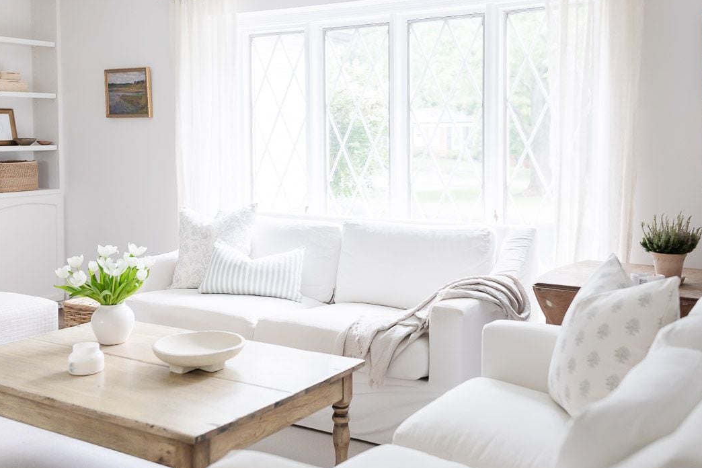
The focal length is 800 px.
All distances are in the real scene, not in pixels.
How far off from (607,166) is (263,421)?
2163mm

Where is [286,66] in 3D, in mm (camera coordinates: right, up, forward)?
(-401, 1044, 4983)

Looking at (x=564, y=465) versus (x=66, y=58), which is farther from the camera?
(x=66, y=58)

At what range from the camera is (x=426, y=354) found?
10.6 feet

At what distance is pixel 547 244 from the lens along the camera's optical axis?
4283 mm

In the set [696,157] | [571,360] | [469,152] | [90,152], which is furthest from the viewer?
[90,152]

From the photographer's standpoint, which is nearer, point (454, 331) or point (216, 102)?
point (454, 331)

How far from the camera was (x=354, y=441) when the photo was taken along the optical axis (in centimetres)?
340

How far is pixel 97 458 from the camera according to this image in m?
3.22

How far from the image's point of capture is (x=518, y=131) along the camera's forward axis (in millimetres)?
4272

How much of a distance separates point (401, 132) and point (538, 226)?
3.15 feet

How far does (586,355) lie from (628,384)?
74cm

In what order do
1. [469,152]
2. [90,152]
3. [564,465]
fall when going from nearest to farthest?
1. [564,465]
2. [469,152]
3. [90,152]

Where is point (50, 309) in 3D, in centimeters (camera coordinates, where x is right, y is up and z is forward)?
(-149, -37, 394)

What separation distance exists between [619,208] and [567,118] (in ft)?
1.63

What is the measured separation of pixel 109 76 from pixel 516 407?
165 inches

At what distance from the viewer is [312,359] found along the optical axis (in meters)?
2.87

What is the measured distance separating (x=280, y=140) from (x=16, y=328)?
2.00 m

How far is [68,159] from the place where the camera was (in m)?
5.89

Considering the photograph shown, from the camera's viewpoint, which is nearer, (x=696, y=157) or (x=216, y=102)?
(x=696, y=157)

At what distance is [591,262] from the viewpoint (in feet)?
11.9

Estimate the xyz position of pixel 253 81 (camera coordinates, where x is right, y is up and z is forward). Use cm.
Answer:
(-62, 98, 511)

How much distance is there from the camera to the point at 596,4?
12.3ft
